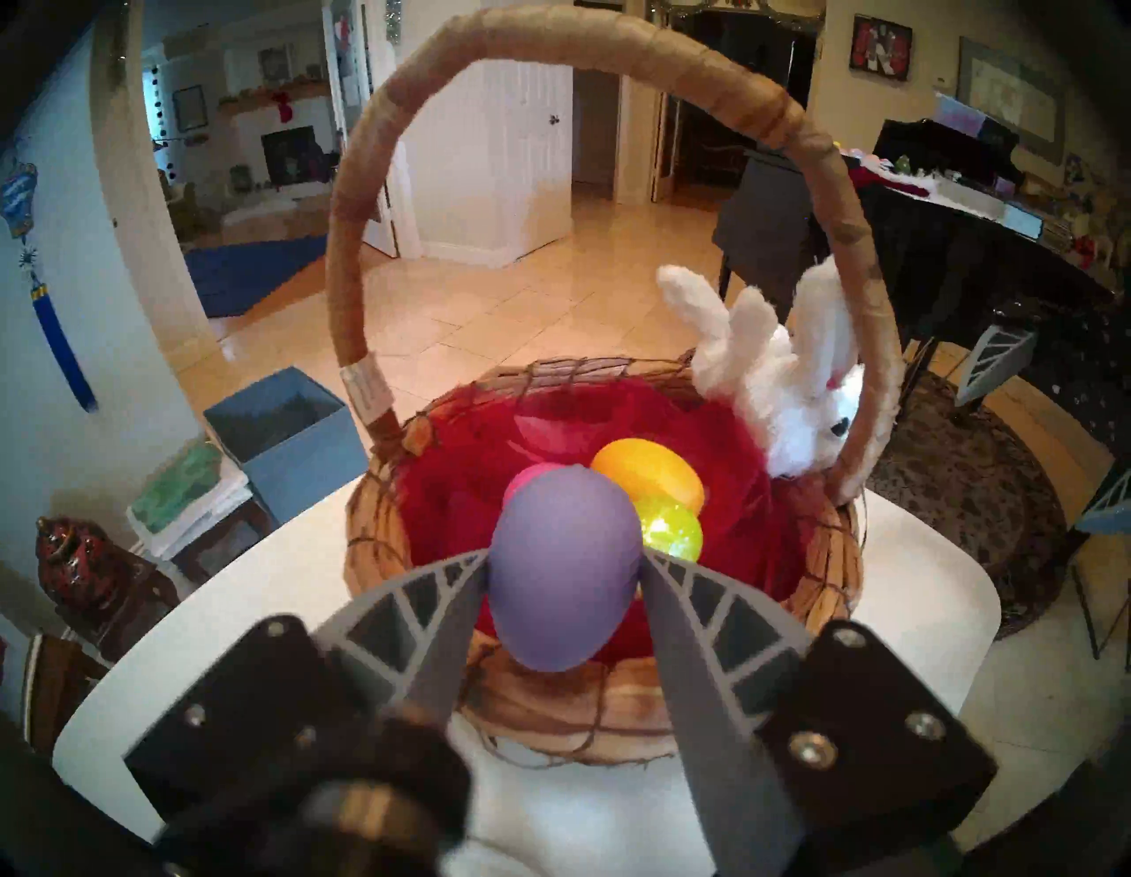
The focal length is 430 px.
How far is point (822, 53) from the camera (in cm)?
185.9
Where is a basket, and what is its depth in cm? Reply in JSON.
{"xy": [594, 714], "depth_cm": 12.2}
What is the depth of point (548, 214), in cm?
325.3
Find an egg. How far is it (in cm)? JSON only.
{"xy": [567, 543], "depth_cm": 11.1}
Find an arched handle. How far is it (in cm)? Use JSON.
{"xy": [752, 104], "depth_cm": 9.2}
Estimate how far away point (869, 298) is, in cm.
11.9
